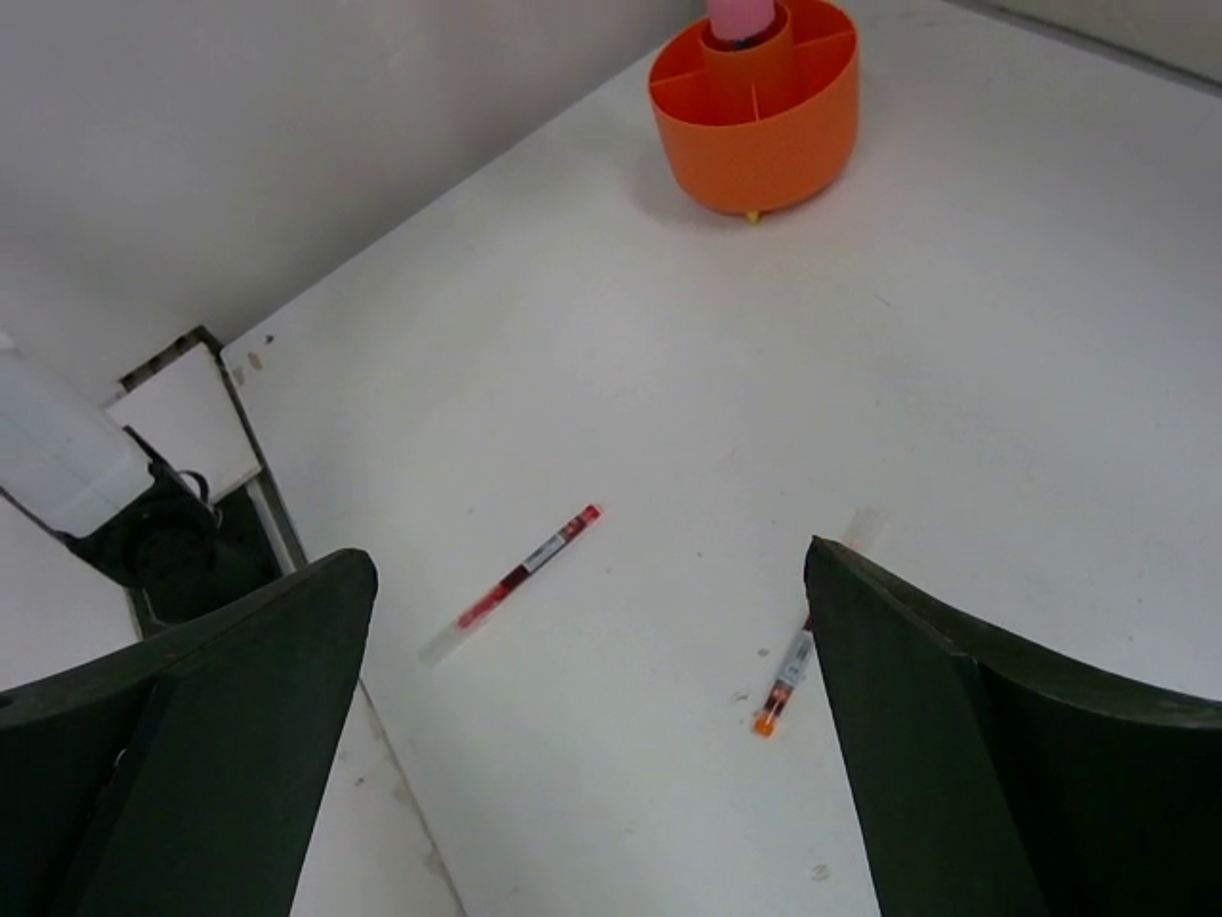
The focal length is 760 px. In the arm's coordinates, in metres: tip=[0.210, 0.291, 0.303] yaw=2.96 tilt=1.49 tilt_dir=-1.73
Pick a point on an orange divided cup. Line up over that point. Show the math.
Orange divided cup: pixel (757, 123)
Spot straight below the gripper: (762, 815)
Offset right in the picture ≈ 0.058 m
Offset up in the picture ≈ 0.393 m
Picture right, in the arm's axes = (cos(yaw), sin(yaw)) = (cos(2.96), sin(2.96)) = (-0.984, 0.181)
Picture up, in the arm's axes = (-sin(yaw), cos(yaw)) = (-0.181, -0.984)
Move = offset right × picture right + offset up × picture up = 0.058 × (-0.984, 0.181) + 0.393 × (-0.181, -0.984) = (-0.128, -0.376) m
New position = tip + move = (0.210, 0.291) + (-0.128, -0.376) = (0.082, -0.085) m
Length of the move = √((-0.128)² + (-0.376)²) = 0.397 m
Lined up before the move (within 0.02 m)? 0.397 ≥ 0.02, so no
